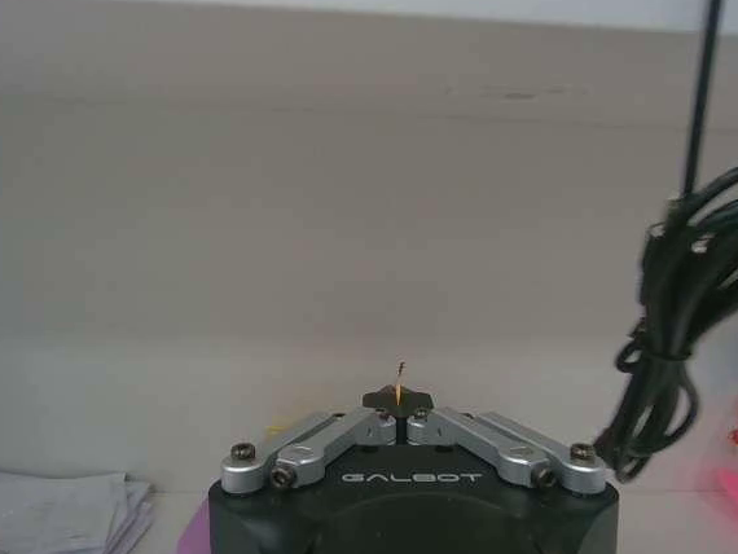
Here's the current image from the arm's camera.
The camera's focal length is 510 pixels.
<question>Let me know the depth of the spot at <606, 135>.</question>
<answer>~44.0 cm</answer>
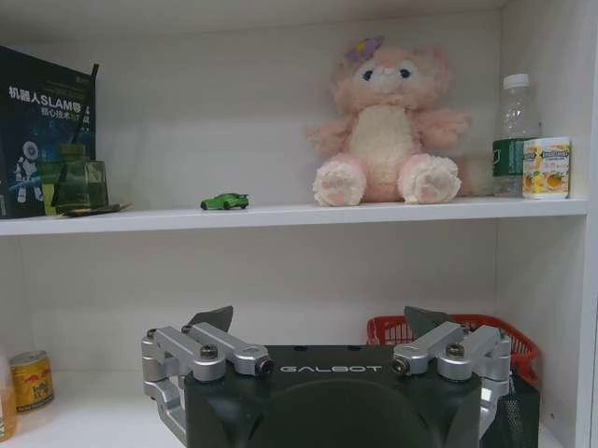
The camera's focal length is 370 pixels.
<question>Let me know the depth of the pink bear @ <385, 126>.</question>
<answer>~55.4 cm</answer>
